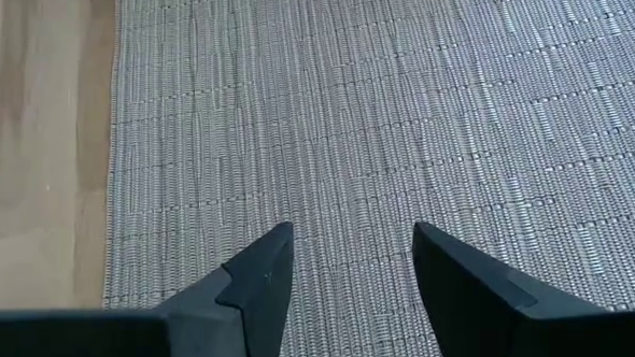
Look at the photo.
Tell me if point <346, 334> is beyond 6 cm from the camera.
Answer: yes
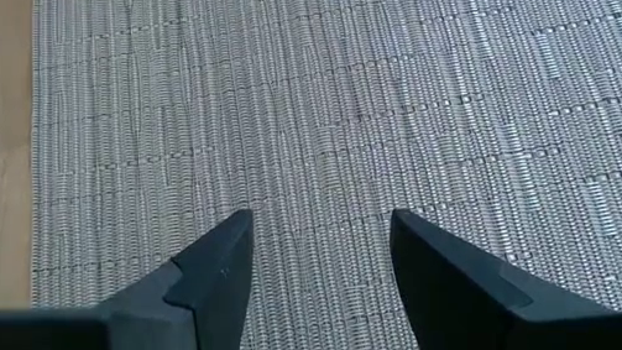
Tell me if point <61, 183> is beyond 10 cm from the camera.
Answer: yes
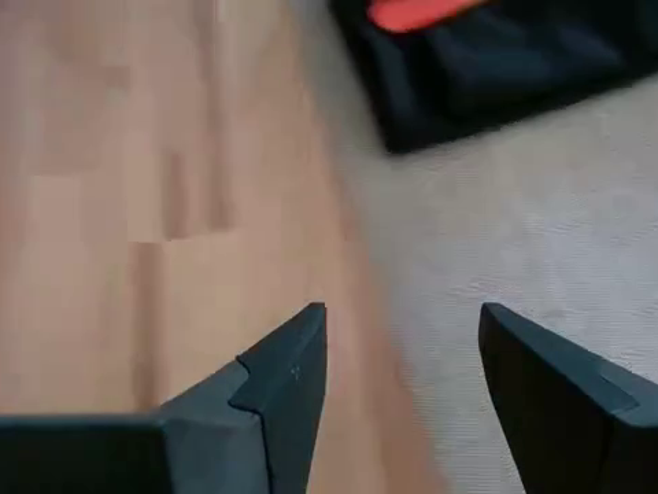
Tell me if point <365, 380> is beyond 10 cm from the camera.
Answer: yes
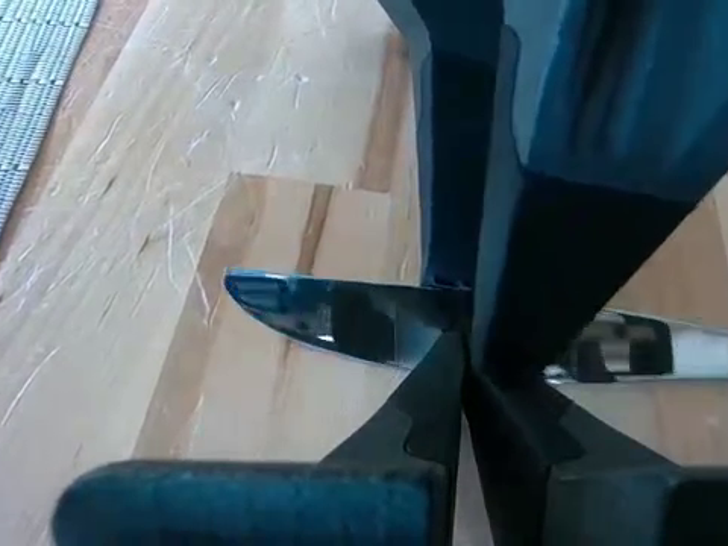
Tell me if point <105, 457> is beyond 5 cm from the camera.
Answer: yes
